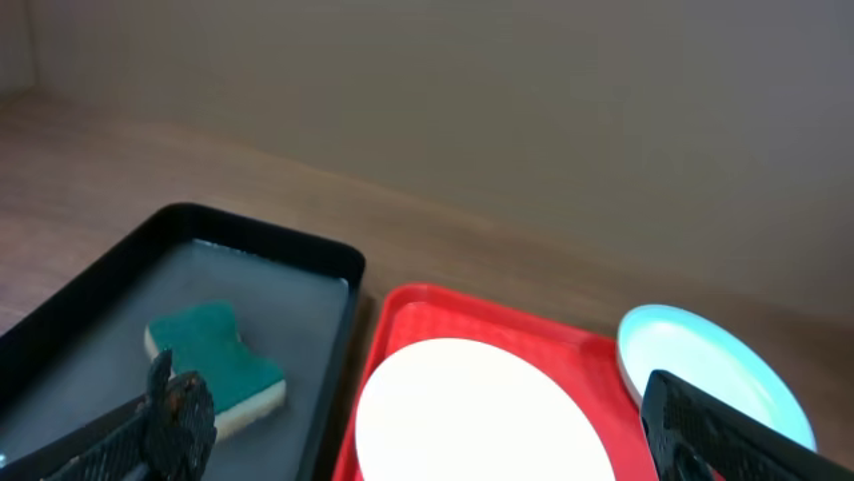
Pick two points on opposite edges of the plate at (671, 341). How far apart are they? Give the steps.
Real size ≈ 17.7 cm
Edge pixels: (619, 344), (789, 390)
Apparent size = sqrt((789 - 619)^2 + (390 - 344)^2) = 176 px
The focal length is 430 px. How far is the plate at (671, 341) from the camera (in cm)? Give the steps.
Depth = focal length * real size / apparent size = 430 * 17.7 / 176 = 43.2 cm
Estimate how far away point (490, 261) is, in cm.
54.8
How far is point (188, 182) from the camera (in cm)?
49.8
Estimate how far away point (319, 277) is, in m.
0.41
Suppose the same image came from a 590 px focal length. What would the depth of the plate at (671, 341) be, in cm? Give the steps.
Depth = focal length * real size / apparent size = 590 * 17.7 / 176 = 59.3 cm
